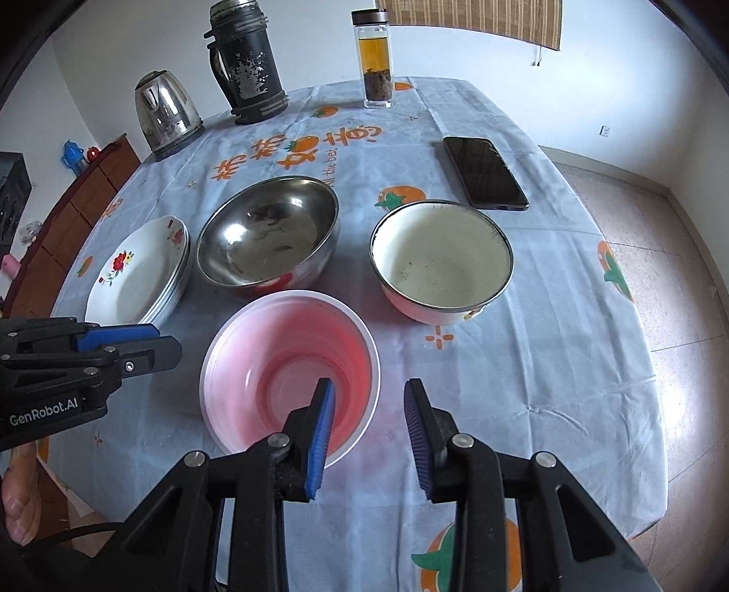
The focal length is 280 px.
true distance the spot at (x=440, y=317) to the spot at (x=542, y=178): 0.295 m
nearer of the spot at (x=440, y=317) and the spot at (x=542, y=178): The spot at (x=440, y=317)
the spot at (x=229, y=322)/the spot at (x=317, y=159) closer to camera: The spot at (x=229, y=322)
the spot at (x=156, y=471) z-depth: 0.164 m
